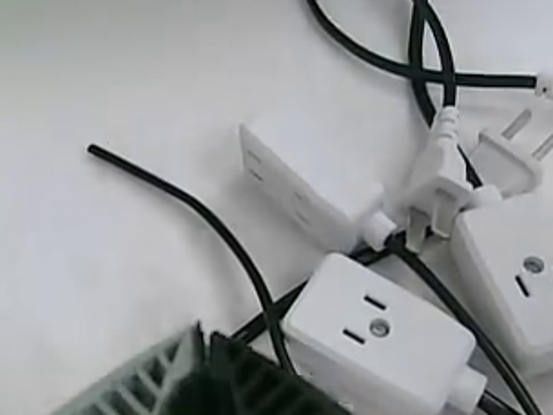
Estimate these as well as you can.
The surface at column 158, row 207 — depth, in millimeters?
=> 247 millimeters
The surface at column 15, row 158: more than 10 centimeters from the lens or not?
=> Yes
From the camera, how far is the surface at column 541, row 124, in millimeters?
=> 254 millimeters
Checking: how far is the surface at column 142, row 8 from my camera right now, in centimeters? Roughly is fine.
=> 28 centimeters
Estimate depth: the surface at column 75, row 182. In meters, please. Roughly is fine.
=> 0.25 meters
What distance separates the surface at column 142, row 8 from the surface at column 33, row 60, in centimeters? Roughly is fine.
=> 4 centimeters
